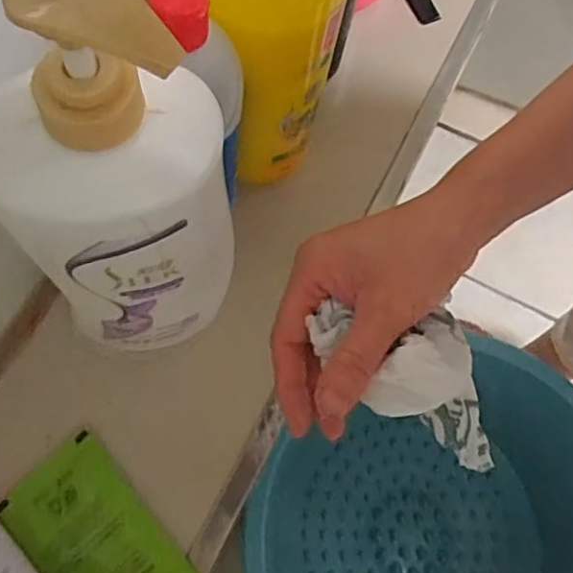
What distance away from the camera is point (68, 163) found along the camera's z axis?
0.729 ft

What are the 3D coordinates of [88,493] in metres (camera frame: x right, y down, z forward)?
(-0.110, 0.111, 0.382)

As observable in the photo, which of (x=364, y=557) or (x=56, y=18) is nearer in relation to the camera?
(x=56, y=18)

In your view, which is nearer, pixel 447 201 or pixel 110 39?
pixel 110 39

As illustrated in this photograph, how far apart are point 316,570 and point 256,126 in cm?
59.6

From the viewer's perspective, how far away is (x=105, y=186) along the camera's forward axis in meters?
0.228

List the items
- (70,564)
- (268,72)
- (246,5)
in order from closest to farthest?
1. (246,5)
2. (268,72)
3. (70,564)

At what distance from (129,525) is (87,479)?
34mm

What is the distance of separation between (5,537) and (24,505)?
2.0 cm

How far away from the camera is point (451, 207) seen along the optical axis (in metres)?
0.296

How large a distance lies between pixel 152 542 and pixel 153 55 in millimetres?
292

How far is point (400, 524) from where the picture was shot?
0.825 meters

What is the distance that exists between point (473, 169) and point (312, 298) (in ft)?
0.324

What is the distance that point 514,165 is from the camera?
0.974 feet

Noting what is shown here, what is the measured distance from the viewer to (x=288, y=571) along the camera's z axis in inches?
31.32

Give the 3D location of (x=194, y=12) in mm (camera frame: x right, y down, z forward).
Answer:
(-39, -115, 254)

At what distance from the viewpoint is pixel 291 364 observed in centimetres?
31.6

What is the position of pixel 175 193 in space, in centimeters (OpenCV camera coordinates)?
(-4.1, -3.6, 23.6)

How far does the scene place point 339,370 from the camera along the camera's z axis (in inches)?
11.51

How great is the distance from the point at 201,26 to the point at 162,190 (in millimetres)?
80

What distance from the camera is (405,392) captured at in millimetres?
302

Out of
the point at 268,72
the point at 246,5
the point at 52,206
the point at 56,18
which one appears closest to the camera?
the point at 56,18
